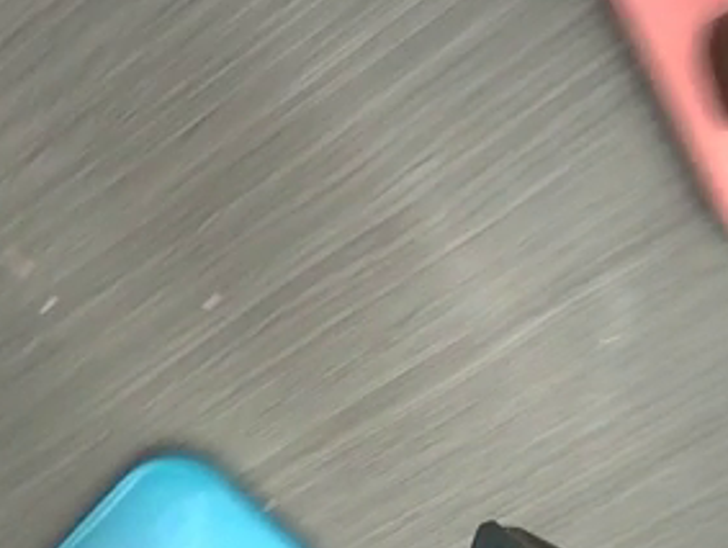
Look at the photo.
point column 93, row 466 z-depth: 33.7 cm
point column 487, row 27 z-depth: 32.6 cm
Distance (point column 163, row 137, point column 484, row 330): 12.0 cm
